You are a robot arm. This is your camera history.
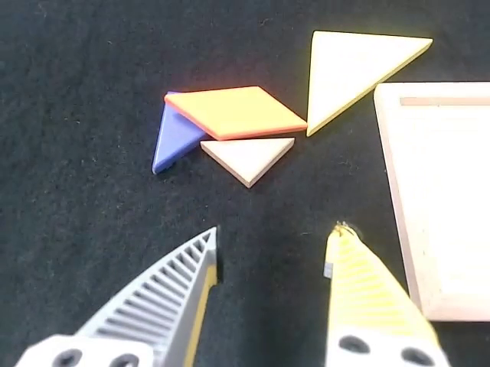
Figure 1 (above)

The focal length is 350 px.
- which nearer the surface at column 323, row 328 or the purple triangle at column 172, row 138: surface at column 323, row 328
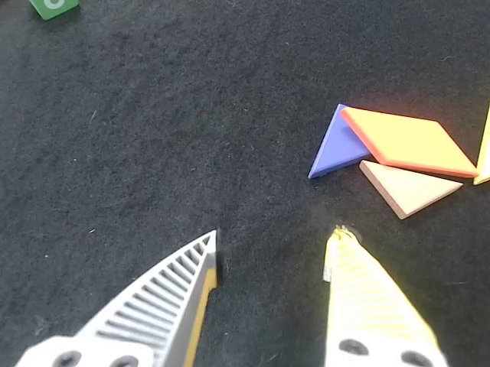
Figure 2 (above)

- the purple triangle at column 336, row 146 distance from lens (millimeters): 182
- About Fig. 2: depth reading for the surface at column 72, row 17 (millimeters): 250
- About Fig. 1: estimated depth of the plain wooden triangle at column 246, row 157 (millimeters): 175
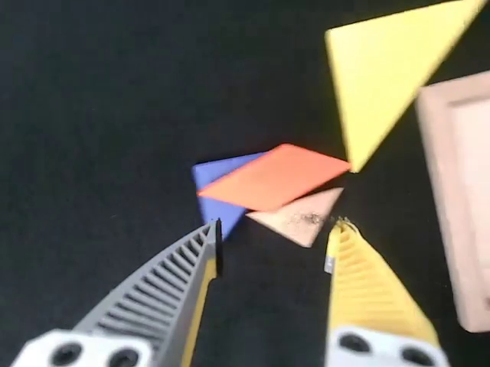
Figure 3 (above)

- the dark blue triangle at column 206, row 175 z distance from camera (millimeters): 177
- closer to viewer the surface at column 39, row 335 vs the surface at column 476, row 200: surface at column 476, row 200
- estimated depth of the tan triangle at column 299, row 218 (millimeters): 173
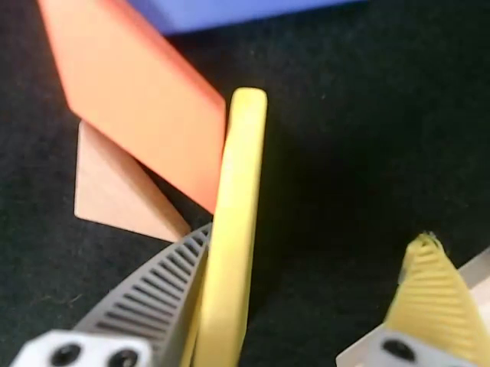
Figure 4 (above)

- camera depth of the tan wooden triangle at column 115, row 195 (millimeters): 102
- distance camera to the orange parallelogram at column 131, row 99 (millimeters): 79
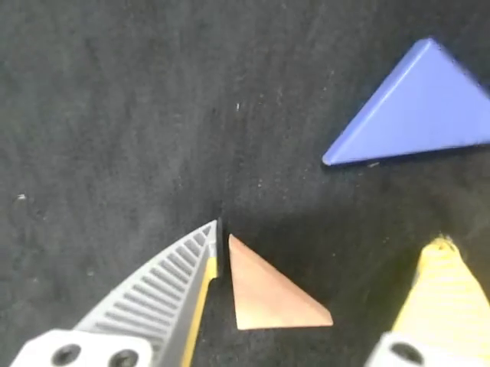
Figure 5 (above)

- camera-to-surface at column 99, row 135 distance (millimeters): 114
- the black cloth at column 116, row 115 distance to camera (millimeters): 112
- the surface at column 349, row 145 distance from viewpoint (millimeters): 106
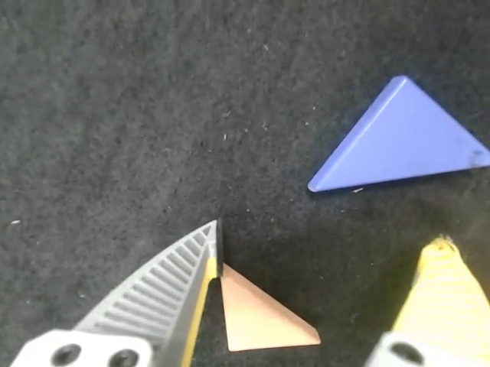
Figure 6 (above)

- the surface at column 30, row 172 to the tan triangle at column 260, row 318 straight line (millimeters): 91
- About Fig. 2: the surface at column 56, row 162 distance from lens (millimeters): 201
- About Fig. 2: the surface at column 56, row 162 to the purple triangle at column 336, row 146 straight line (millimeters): 158
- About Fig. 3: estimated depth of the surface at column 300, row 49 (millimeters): 174
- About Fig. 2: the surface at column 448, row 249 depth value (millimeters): 165
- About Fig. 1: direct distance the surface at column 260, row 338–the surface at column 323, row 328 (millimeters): 28
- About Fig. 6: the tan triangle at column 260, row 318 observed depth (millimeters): 117
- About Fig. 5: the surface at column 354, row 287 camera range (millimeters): 129
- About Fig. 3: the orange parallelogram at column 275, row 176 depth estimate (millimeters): 166
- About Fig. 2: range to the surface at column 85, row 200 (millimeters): 189
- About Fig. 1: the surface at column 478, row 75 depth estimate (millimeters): 192
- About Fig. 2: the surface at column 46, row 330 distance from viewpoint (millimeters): 163
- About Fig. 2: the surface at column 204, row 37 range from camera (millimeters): 234
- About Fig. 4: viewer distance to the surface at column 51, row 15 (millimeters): 69
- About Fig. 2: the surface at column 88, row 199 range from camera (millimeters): 189
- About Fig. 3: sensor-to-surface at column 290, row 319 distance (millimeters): 186
